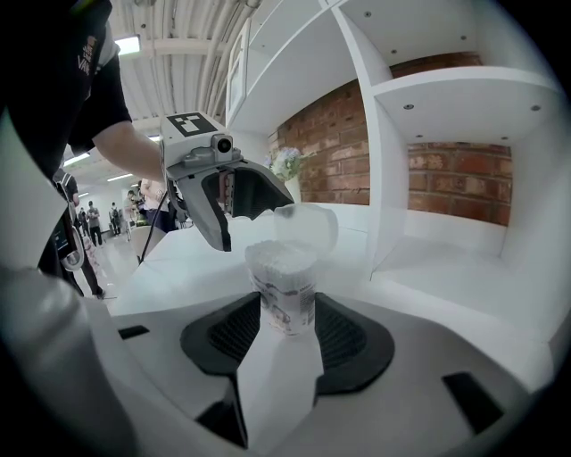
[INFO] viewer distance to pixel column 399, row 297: 13 centimetres.
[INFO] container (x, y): column 284, row 286
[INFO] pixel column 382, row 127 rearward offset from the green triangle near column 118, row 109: No green triangle in view.
